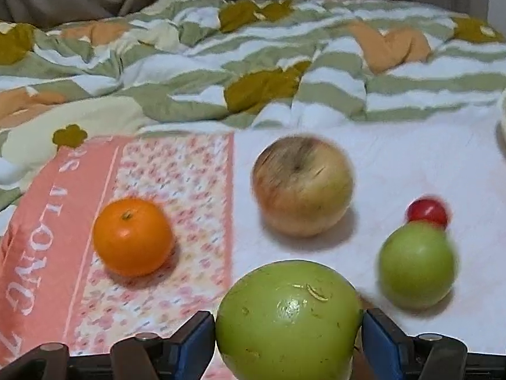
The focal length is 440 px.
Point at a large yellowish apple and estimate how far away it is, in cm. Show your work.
Location: (302, 185)
Endpoints: (300, 135), (305, 238)
Apparent size = √((305 - 300)² + (238 - 135)²) = 103 px
True size ≈ 7.2 cm
Depth = focal length × true size / apparent size = 440 × 7.2 / 103 = 30.8 cm
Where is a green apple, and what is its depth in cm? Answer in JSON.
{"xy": [288, 331], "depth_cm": 13.0}
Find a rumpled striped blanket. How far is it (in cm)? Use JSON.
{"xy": [232, 66], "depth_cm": 91.5}
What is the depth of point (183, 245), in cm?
31.5
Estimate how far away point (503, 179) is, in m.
0.363
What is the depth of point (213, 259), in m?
0.306
